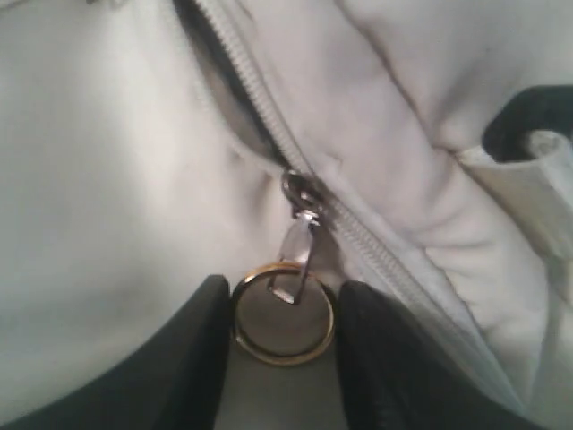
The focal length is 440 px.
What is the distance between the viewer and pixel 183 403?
6.4 cm

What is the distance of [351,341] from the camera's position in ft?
0.284

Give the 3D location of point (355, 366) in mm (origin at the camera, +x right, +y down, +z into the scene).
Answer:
(12, 30, 77)

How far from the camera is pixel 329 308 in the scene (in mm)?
103

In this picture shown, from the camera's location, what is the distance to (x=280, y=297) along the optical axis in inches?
4.15

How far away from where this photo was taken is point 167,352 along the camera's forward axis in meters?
0.075

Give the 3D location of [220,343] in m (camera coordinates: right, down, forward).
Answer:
(-0.014, 0.031, 0.095)

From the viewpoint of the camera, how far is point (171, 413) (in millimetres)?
62

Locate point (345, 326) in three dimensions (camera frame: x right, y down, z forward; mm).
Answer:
(12, 26, 90)

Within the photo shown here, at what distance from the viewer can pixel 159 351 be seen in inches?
2.95

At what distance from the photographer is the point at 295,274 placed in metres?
0.105

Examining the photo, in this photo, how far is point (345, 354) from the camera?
0.082 metres
